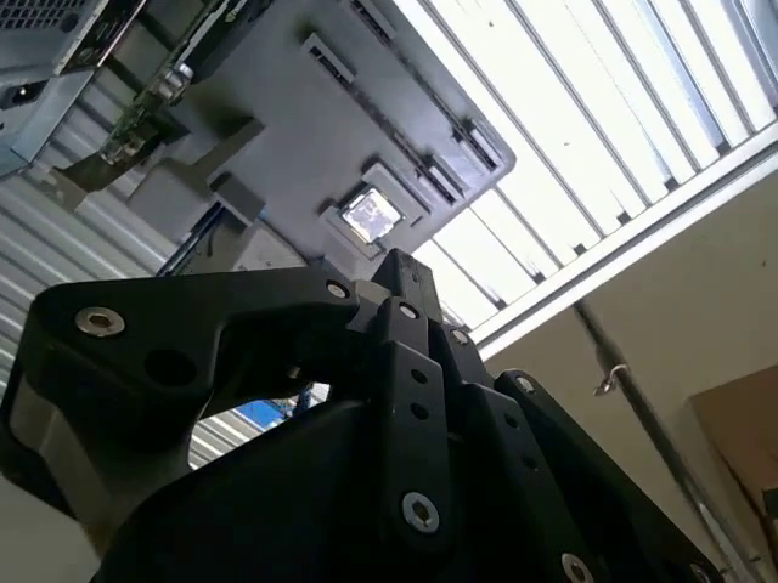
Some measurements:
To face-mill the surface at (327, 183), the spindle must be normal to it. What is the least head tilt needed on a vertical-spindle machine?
1°.
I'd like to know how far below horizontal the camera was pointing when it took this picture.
59°.
